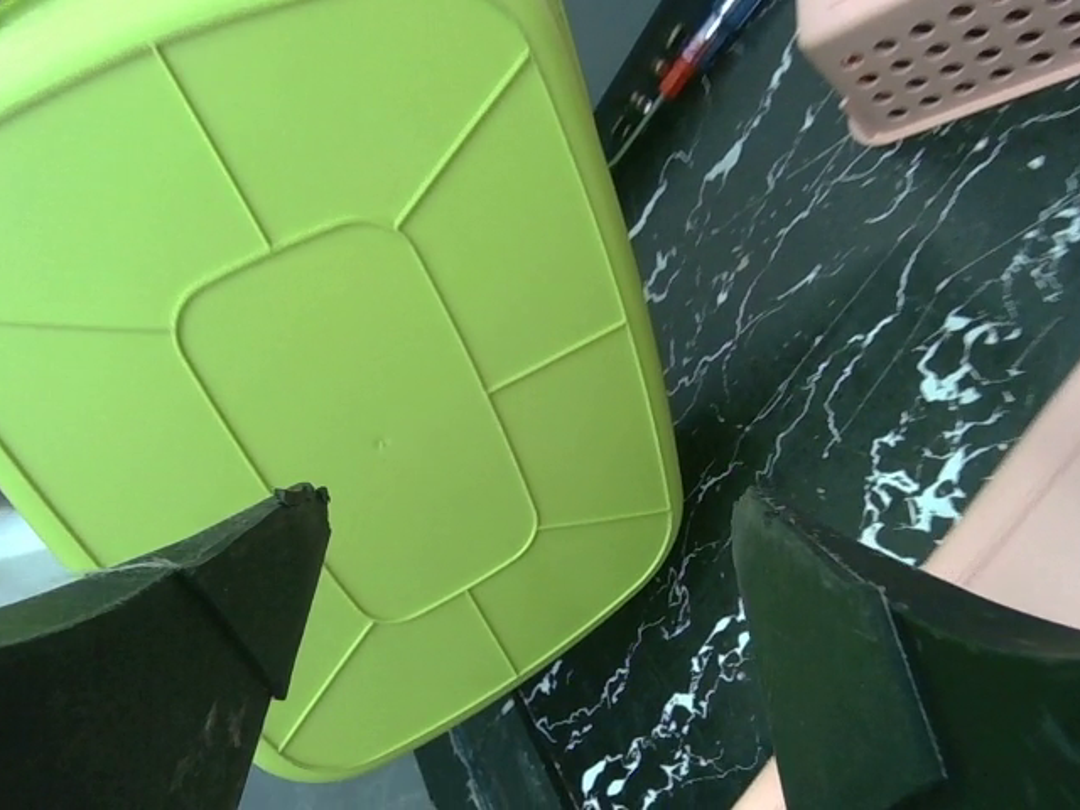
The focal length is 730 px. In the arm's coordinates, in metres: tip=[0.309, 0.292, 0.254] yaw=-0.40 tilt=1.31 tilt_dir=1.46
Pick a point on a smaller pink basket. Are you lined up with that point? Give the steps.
Smaller pink basket: pixel (927, 59)
Going straight down, the gripper lands at: (959, 569)
Offset right in the picture ≈ 0.039 m, after correcting for the viewing angle (in raw pixels, the point is left of the landing spot)
Offset up in the picture ≈ 0.209 m
Picture right, in the arm's axes = (cos(yaw), sin(yaw)) = (cos(-0.40), sin(-0.40)) = (0.921, -0.389)
Picture up, in the arm's axes = (-sin(yaw), cos(yaw)) = (0.389, 0.921)
Move = offset right × picture right + offset up × picture up = 0.039 × (0.921, -0.389) + 0.209 × (0.389, 0.921) = (0.117, 0.177) m
Target = tip + move = (0.309, 0.292) + (0.117, 0.177) = (0.426, 0.469) m
Distance to move = √(0.117² + 0.177²) = 0.212 m
Lined up (within 0.02 m)? 0.212 ≥ 0.02, so no
